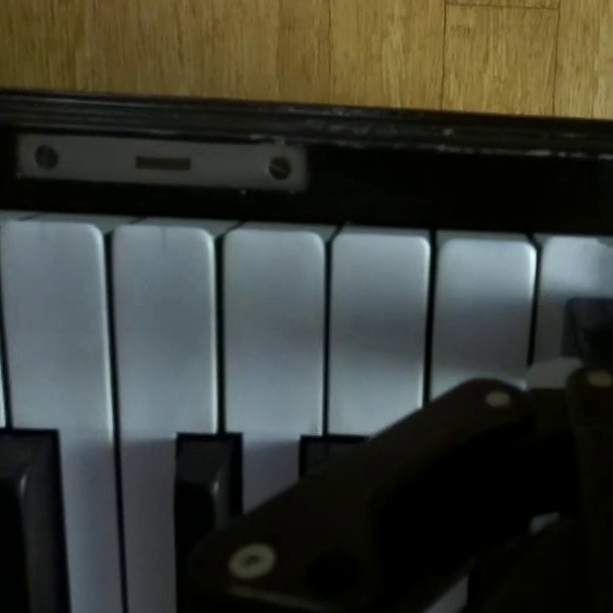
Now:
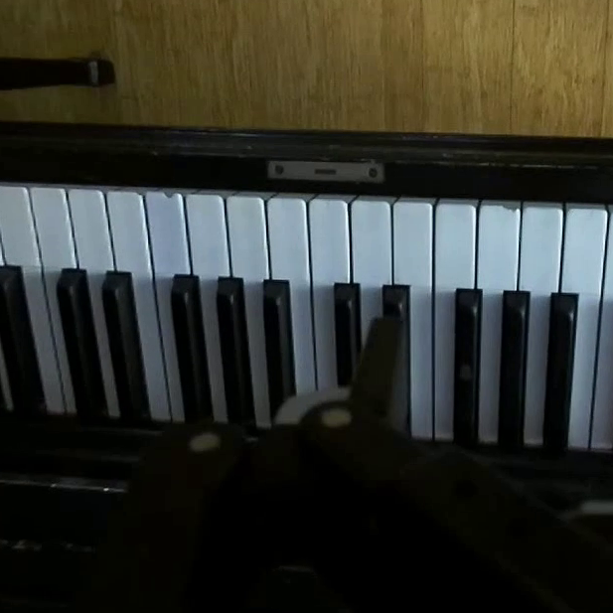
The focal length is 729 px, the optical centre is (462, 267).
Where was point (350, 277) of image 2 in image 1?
[217, 419]
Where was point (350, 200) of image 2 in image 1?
[222, 229]
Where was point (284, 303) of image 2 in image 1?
[43, 487]
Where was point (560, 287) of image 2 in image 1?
out of view
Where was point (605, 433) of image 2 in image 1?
out of view
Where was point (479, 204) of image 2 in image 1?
[538, 240]
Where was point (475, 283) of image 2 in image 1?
hidden
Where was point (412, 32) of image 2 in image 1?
[318, 51]
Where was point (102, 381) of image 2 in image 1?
out of view
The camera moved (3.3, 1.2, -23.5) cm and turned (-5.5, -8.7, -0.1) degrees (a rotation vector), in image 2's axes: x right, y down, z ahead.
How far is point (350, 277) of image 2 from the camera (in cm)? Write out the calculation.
Same point in image 1: (217, 419)
Lens distortion: small
Without the rotation = (217, 419) rotated by (5.5, 8.7, 0.1) degrees = (338, 342)
Shift in y = 342 - 277 = 65 px
Pixels from centre = 342 - 267 = 75 px
Depth = (focal length · move down - pixels from centre · move ahead) / shift = (729 · 1.2 - 75 · (-23.5)) / 65 = (874.8 - (-1762.5)) / 65 = 2637.3 / 65 = 40.6 cm
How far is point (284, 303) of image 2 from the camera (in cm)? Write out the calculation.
Same point in image 1: (43, 487)
Lens distortion: small
Without the rotation = (43, 487) rotated by (5.5, 8.7, 0.1) degrees = (187, 400)
Shift in x = 187 - 284 = -97 px
Pixels from centre = 187 - 462 = -275 px
Depth = (focal length · move right - pixels from centre · move ahead) / shift = (729 · 3.3 - (-275) · (-23.5)) / (-97) = (2405.7 - 6462.5) / (-97) = -4056.8 / (-97) = 41.8 cm
